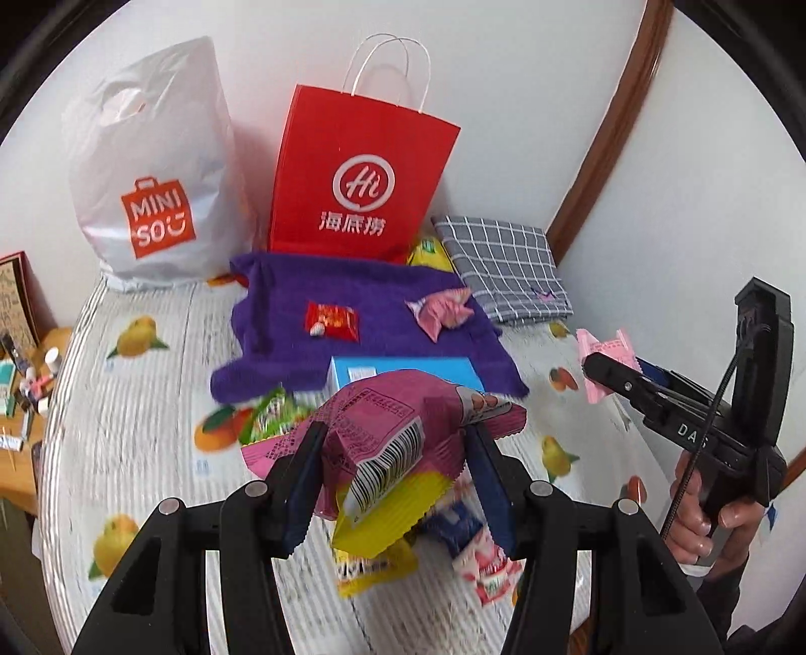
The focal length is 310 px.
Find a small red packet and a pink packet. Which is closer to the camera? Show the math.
Small red packet: pixel (331, 321), depth ≈ 35.9 cm
Pink packet: pixel (444, 313), depth ≈ 41.1 cm
Comparison: 35.9 < 41.1
Closer to the camera: small red packet
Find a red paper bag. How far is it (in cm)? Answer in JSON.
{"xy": [358, 187], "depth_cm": 37.1}
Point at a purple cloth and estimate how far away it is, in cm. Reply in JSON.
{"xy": [363, 323], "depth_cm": 41.0}
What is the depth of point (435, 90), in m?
0.375
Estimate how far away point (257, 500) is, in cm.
6.6
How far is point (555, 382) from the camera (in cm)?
46.9
